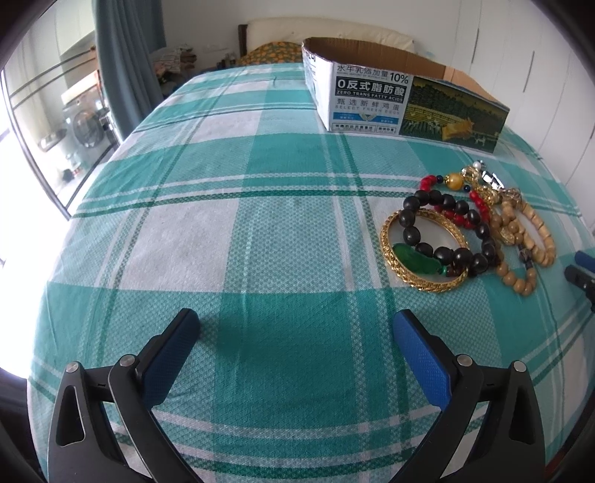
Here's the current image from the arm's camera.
Q: Which is the more faraway one, pixel (157, 210) or pixel (204, 80)?
A: pixel (157, 210)
B: pixel (204, 80)
A: B
Q: Which is the more faraway one, pixel (290, 188) or pixel (470, 311)?
A: pixel (290, 188)
B: pixel (470, 311)
A: A
Q: Which is the more faraway one, pixel (454, 262) or pixel (272, 398)?
A: pixel (272, 398)
B: pixel (454, 262)
A: B
Q: From this vantage point, how far off is pixel (329, 289)?
A: 12.1 centimeters
B: 55.1 centimeters
C: 25.8 centimeters
A: A
Q: Measure how far pixel (329, 289) and pixel (157, 210) are from each other.
A: 14.2 centimeters
B: 20.6 centimeters
A: A
